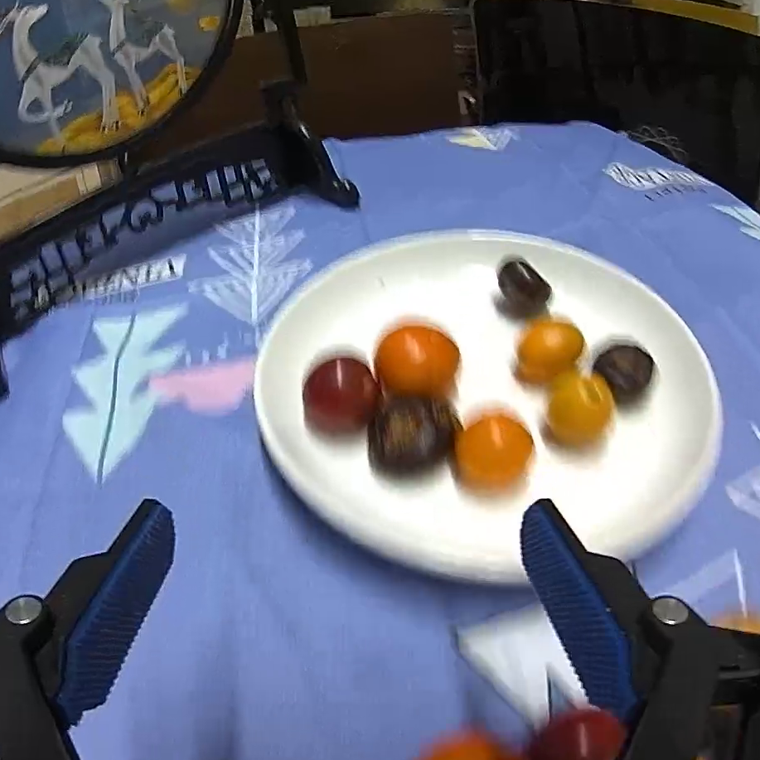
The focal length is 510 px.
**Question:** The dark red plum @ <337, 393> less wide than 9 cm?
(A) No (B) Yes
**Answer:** (B)

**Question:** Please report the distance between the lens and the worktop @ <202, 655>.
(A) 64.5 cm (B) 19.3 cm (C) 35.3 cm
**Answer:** (B)

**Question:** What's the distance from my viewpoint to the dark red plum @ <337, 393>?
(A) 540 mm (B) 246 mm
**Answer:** (B)

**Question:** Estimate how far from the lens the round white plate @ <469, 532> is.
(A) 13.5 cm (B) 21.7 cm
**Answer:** (B)

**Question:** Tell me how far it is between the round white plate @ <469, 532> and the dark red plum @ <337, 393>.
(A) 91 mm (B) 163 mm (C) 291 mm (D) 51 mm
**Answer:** (A)

